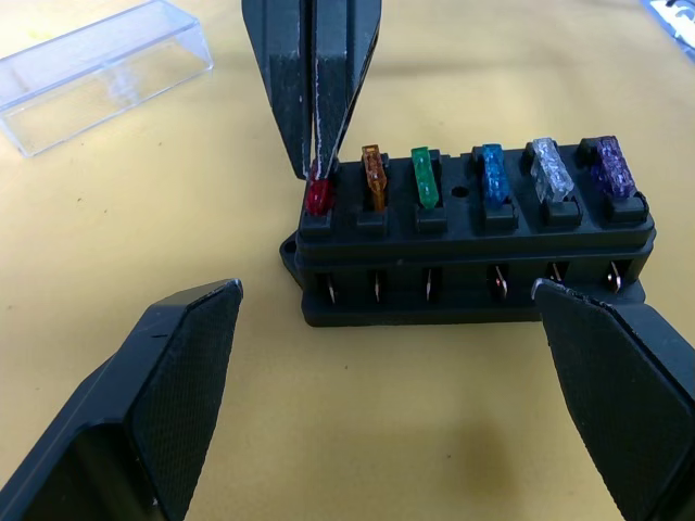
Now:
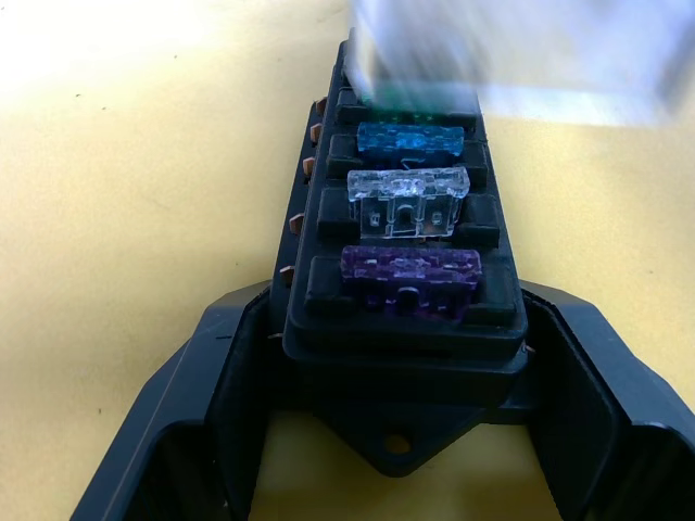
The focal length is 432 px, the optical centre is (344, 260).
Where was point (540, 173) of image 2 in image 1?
hidden
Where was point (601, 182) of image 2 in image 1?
hidden
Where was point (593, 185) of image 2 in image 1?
hidden
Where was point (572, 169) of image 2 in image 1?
hidden
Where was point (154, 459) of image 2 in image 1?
on the gripper
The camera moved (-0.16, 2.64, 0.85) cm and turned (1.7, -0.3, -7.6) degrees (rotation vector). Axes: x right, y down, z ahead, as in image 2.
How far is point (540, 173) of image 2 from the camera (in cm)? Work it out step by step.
In image 1: hidden, so can't triangulate
Depth by eye ≈ 12.6 cm
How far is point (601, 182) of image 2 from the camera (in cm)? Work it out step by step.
In image 1: hidden, so can't triangulate
Depth by eye ≈ 12.4 cm
